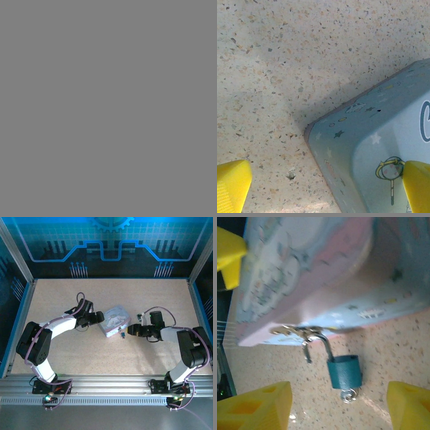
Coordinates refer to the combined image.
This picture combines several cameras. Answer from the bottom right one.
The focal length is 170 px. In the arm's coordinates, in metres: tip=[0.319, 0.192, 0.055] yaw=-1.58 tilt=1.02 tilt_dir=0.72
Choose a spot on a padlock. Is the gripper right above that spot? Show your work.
Padlock: at (344, 371)
Where the gripper would land: (387, 383)
Error right in the picture ≈ -0.022 m
Error up in the picture ≈ 0.009 m
Picture right, in the arm's axes = (cos(yaw), sin(yaw)) = (cos(-1.58), sin(-1.58)) = (-0.009, -1.000)
Picture up, in the arm's axes = (-sin(yaw), cos(yaw)) = (1.000, -0.009)
Move = error right * picture right + error up * picture up = -0.022 * (-0.009, -1.000) + 0.009 * (1.000, -0.009) = (0.009, 0.022) m
Goal = tip + move = (0.319, 0.192) + (0.009, 0.022) = (0.328, 0.214) m
Length of the move = sqrt(0.009^2 + 0.022^2) = 0.024 m
Lined up (within 0.02 m)? 0.024 >= 0.02, so no
